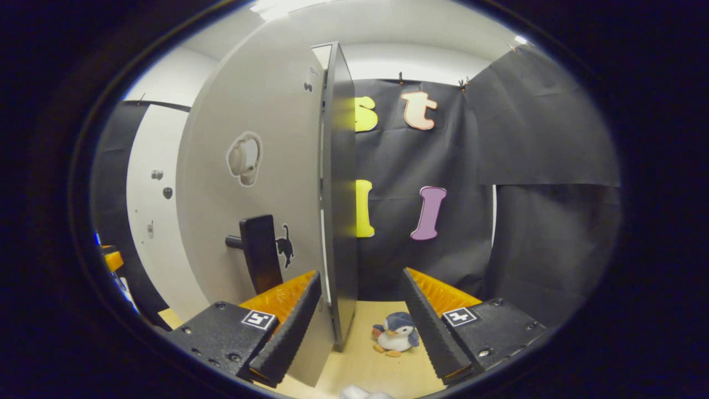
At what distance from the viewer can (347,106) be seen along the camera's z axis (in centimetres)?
43.0

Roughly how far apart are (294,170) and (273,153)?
4.9cm

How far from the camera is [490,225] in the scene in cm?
73.1

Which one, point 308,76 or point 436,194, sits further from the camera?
point 436,194

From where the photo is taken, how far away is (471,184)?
0.748 m

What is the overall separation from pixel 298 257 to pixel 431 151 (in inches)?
31.51

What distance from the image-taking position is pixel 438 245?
80.4 cm

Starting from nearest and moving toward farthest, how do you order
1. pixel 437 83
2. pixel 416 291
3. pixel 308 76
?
1. pixel 416 291
2. pixel 308 76
3. pixel 437 83

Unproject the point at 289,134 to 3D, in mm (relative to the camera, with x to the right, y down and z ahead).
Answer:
(-82, -99, 198)

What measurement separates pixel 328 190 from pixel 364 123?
0.674 metres

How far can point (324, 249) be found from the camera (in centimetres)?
31.4

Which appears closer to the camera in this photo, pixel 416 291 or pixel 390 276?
pixel 416 291

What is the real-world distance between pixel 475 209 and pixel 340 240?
29.42 inches

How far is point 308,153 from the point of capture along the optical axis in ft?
0.833

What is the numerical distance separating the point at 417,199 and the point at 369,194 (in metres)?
0.230

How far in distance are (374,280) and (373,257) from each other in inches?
6.12

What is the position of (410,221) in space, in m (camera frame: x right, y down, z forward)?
(0.261, 0.096, 0.815)

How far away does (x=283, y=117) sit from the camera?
7.03 inches

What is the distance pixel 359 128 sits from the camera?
81.7 centimetres

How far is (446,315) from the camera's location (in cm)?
6.4

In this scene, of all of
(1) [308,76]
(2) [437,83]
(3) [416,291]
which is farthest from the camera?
(2) [437,83]

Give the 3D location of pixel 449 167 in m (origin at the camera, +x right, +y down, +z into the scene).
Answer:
(0.460, -0.202, 0.765)

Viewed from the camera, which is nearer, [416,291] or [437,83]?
[416,291]
